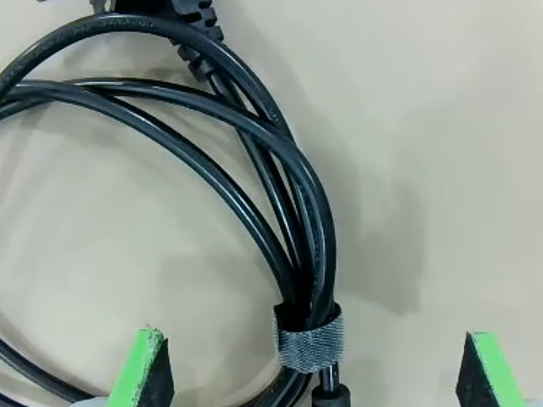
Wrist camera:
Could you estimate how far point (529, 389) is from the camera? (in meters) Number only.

0.174

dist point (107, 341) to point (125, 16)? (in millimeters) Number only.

106

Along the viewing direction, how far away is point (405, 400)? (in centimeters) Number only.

17.3

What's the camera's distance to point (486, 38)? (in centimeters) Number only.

16.1

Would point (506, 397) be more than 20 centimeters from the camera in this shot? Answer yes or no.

No

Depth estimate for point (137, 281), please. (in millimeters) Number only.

168

